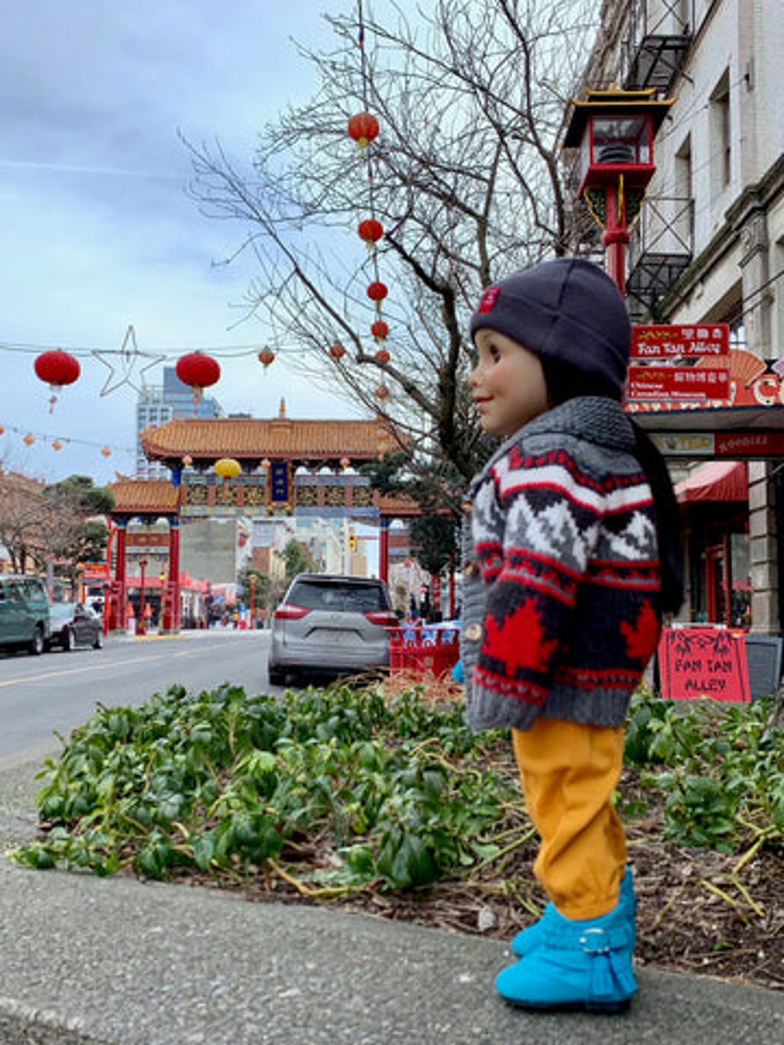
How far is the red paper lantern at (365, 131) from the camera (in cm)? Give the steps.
Opposite edges: (363, 111), (363, 147)
True size ~ 25.6 cm
Size in the image = 147 - 111 = 36 px
Focal length ~ 980 px
Depth = focal length * true size / size in the image = 980 * 25.6 / 36 = 696.9 cm
